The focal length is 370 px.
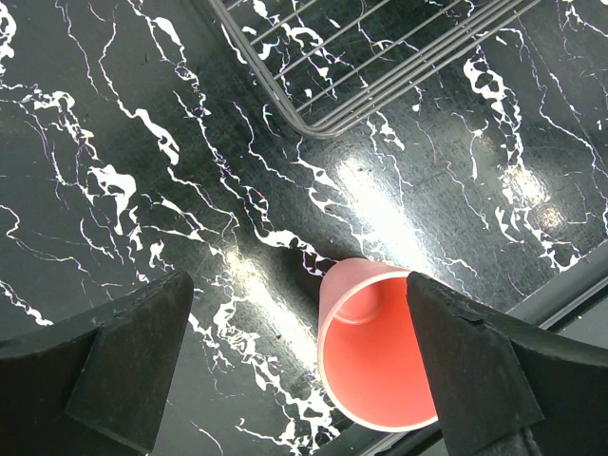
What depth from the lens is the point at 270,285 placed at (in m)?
0.314

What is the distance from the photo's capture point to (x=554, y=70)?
12.23 inches

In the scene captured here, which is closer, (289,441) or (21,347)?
(21,347)

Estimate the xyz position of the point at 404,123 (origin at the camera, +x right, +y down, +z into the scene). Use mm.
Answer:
(82, -90, 308)

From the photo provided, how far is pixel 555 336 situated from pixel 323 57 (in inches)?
10.77

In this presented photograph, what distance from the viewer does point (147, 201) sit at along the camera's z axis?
30.2 cm

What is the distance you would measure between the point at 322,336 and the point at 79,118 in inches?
10.24

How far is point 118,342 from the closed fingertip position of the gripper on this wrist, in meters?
0.074

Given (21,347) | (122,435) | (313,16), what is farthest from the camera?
(313,16)

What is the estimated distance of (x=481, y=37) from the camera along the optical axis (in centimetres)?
30.5

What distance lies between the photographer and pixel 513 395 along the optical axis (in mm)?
76

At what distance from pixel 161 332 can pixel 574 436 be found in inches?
4.19

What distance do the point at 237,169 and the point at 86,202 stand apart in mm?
125

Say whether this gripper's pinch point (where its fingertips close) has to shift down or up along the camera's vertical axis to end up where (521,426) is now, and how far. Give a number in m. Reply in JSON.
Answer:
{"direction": "down", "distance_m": 0.019}

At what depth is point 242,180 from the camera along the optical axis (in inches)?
12.00

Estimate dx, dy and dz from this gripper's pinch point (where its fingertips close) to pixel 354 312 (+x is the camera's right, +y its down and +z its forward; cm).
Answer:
(4.4, 5.0, 16.9)

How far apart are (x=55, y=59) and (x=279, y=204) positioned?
0.210 m

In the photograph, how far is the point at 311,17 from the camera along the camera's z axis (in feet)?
0.971

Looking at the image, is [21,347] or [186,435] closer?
[21,347]

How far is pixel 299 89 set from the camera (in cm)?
30.1

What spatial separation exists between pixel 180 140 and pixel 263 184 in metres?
0.076

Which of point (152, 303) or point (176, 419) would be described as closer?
point (152, 303)

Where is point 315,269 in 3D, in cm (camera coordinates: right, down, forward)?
(0.9, 3.2, 31.5)

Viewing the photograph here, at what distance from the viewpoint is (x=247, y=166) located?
0.304 m

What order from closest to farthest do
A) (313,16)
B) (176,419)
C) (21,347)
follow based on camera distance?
(21,347)
(313,16)
(176,419)

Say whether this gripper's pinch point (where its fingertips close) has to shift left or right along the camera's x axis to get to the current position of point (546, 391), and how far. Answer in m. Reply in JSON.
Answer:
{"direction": "right", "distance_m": 0.045}

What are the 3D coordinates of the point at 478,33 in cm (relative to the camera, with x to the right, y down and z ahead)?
(14.4, -16.4, 30.4)
